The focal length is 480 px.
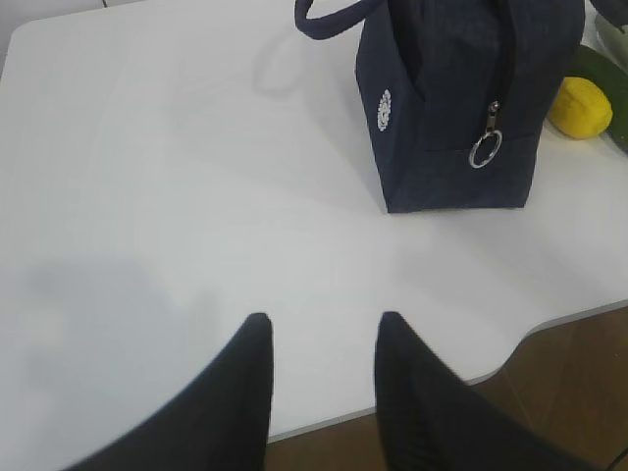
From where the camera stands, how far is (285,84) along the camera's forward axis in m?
0.541

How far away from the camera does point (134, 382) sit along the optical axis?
0.345 metres

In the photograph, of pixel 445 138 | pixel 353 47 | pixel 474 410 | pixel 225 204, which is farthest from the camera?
pixel 353 47

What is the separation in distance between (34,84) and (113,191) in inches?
8.21

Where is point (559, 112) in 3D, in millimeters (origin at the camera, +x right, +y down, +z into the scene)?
(234, -102, 464)

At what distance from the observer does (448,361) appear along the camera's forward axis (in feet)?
1.135

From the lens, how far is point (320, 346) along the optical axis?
355 mm

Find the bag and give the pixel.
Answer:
(461,98)

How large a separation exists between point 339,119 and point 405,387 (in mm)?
437

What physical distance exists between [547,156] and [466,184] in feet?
0.431

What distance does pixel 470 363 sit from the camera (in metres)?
0.345

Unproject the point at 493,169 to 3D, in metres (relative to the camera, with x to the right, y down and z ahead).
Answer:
(0.137, -0.038, 0.371)

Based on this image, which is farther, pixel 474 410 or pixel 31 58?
pixel 31 58

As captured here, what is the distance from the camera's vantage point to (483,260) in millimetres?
395

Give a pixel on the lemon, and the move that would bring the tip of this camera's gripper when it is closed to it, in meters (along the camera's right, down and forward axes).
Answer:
(579,107), offset (0.243, -0.139, 0.330)

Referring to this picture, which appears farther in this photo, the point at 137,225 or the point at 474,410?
the point at 137,225

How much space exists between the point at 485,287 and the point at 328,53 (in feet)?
1.102

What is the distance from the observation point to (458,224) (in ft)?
1.370

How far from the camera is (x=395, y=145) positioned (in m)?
0.379
